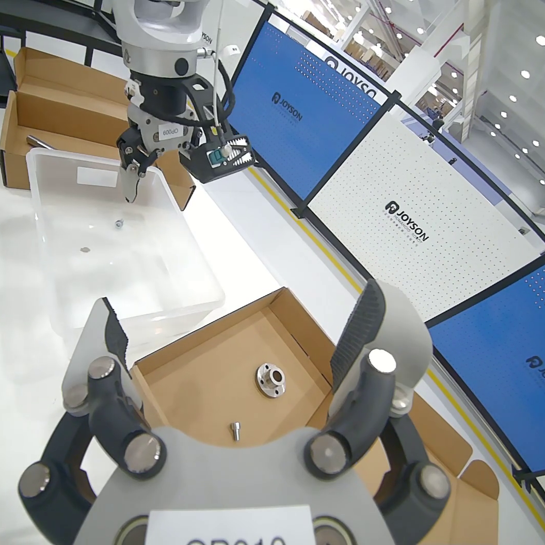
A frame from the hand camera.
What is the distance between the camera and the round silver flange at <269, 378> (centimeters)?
Depth: 37.4 cm.

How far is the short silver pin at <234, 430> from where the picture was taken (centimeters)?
Depth: 31.4 cm.

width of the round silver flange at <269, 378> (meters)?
About 0.046 m across.

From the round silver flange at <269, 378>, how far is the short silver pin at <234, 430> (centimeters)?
They're about 8.8 cm apart.

